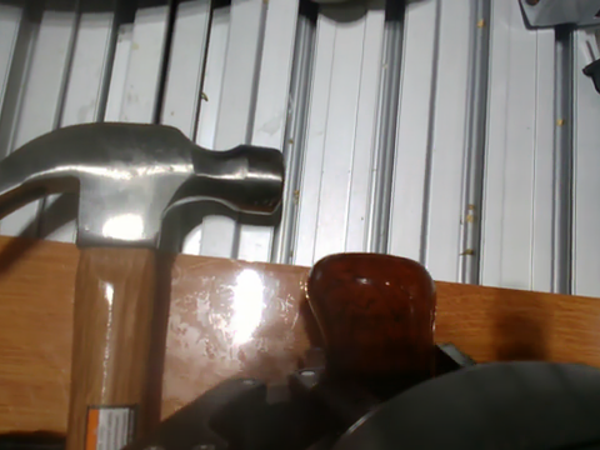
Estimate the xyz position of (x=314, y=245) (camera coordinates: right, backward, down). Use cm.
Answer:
(0.7, -27.4, 1.0)

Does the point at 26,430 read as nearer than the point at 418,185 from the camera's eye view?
Yes

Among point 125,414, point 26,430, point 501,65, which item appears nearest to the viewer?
point 125,414

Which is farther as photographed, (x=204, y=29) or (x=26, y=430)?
(x=204, y=29)

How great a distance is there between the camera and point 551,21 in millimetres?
298

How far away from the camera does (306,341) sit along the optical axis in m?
0.261

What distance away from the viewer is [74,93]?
10.97 inches

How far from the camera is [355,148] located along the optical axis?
28.5cm

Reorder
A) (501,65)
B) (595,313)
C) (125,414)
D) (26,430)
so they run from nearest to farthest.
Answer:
(125,414) → (26,430) → (595,313) → (501,65)

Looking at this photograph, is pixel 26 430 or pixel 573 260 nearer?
pixel 26 430

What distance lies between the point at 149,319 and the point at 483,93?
20.1 centimetres

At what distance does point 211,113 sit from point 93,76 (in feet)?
0.202

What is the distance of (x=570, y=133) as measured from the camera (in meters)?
0.295

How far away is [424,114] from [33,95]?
196 millimetres

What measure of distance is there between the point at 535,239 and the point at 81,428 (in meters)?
0.221

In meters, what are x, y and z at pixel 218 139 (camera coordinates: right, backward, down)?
(-0.041, -0.280, -0.043)

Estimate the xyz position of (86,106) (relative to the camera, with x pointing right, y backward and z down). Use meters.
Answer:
(-0.105, -0.277, -0.058)

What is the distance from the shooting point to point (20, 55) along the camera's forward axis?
0.280m

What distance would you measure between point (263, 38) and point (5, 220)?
6.08 inches

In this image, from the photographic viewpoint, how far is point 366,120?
0.946 feet

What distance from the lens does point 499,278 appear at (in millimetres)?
278

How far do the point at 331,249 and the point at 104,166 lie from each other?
0.376ft

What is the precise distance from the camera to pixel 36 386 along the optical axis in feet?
0.808
